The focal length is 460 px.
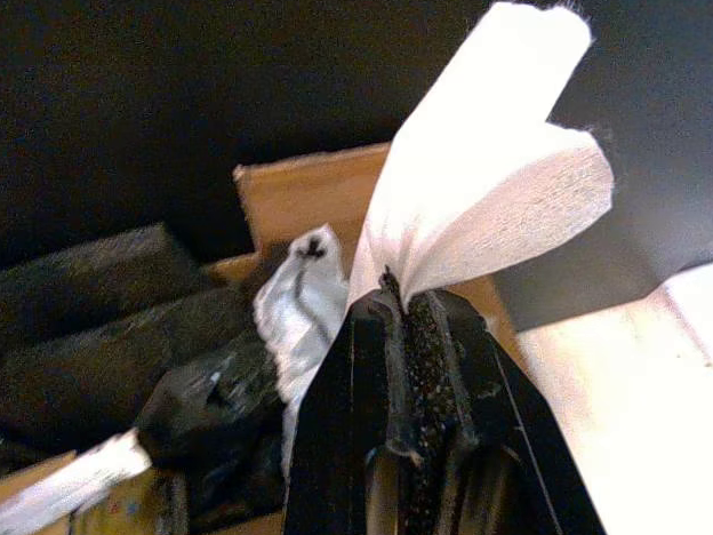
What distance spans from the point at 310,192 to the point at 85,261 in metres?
0.163

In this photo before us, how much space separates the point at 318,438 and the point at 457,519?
0.90 inches

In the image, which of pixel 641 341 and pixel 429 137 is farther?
pixel 641 341

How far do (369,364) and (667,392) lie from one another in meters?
0.789

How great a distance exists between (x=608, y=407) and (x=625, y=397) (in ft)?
0.108

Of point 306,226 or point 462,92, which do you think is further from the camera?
point 306,226

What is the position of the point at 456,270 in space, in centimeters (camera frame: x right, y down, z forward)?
(1.9, 0.1, 8.8)

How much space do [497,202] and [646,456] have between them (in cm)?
72.8

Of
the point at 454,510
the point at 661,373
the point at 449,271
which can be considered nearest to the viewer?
the point at 454,510

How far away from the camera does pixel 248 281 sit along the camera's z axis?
384 millimetres

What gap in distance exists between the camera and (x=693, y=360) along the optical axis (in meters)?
0.711

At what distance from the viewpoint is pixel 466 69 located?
9.9 cm

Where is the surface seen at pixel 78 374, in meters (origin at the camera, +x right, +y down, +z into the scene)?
(-0.207, 0.079, 0.343)

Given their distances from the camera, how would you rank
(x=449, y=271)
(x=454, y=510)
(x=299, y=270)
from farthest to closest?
(x=299, y=270)
(x=449, y=271)
(x=454, y=510)

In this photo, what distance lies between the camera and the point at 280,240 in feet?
1.148

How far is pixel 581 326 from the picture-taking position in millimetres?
749

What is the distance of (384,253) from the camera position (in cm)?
9.4

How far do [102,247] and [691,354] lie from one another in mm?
813

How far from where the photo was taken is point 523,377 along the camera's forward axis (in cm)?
7.0

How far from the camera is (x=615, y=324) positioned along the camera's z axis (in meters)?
0.746

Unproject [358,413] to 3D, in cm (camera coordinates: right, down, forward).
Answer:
(0.0, 2.0, 6.3)

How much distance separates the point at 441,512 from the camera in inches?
2.54

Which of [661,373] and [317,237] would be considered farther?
[661,373]
